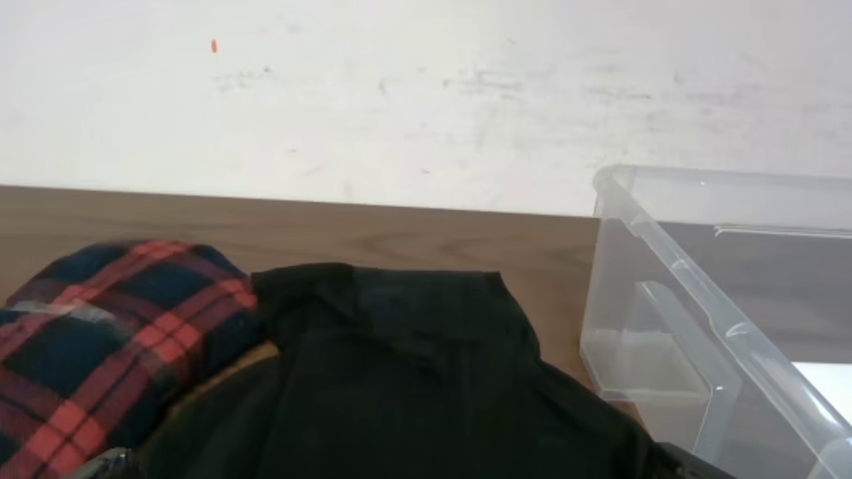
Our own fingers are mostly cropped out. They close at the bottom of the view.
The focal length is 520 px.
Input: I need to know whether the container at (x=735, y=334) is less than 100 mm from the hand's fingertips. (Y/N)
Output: N
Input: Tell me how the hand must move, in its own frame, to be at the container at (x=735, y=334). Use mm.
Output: 139 mm to the right, 32 mm down and 103 mm forward
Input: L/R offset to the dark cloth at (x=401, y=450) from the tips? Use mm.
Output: 10 mm to the right
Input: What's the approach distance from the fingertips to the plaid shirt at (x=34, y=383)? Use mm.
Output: 134 mm
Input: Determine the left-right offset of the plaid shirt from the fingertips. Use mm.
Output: 169 mm to the left
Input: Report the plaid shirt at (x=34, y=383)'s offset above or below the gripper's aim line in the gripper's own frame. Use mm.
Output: 79 mm down
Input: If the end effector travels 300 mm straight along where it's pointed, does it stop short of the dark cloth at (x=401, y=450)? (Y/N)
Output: N
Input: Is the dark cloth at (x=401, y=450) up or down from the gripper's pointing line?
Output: down
